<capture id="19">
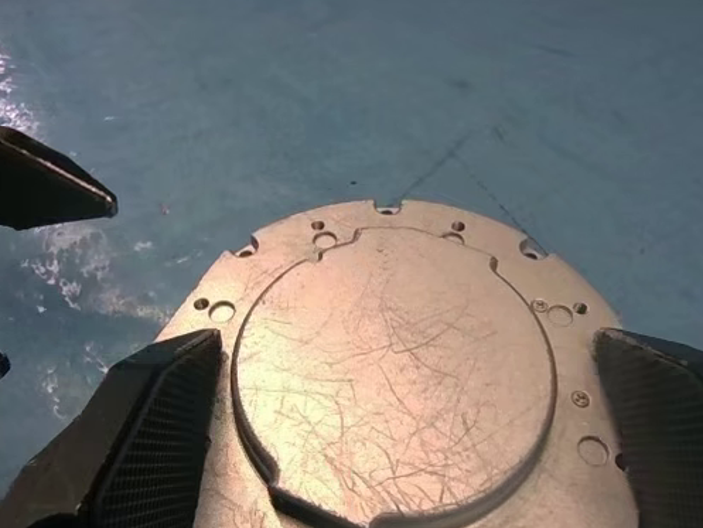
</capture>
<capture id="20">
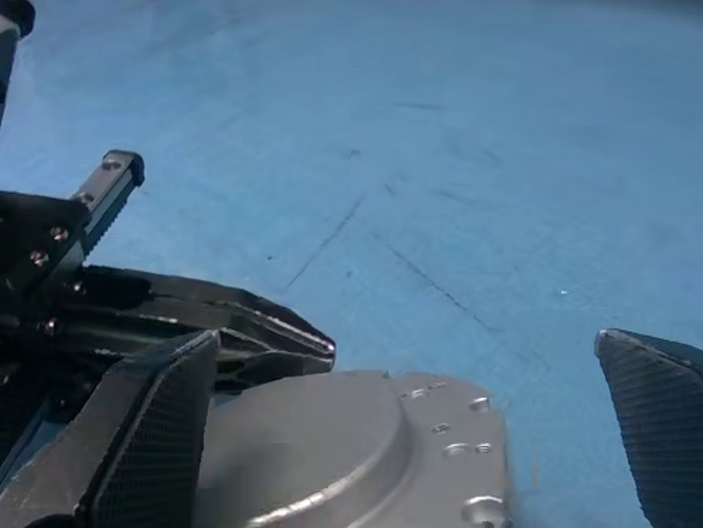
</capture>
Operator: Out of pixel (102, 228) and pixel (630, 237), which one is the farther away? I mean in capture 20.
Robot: Pixel (630, 237)
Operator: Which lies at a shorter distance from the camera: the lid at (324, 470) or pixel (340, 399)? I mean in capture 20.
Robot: The lid at (324, 470)
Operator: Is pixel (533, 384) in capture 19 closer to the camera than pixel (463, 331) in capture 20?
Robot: Yes
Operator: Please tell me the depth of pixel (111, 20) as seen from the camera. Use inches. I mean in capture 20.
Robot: Roughly 21.9 in
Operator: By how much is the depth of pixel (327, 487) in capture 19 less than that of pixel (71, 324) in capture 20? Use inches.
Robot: 2.4 in
